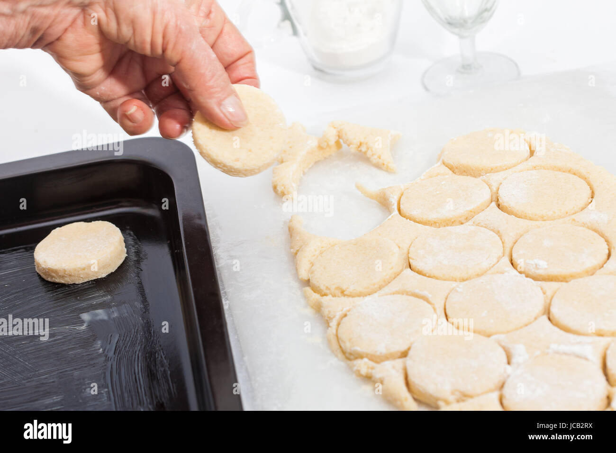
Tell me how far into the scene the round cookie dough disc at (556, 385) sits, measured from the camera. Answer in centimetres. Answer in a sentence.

Relative to the camera, the round cookie dough disc at (556, 385) sits at a depth of 47.5 cm.

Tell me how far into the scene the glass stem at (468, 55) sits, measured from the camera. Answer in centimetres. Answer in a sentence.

Relative to the camera, the glass stem at (468, 55) sits at a depth of 73.5 cm.

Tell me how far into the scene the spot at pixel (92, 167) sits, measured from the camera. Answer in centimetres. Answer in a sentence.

Relative to the camera, the spot at pixel (92, 167) sits at a depth of 62.0 cm.

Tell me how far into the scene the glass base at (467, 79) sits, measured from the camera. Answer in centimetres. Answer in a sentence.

Relative to the camera, the glass base at (467, 79) sits at a depth of 73.0 cm.

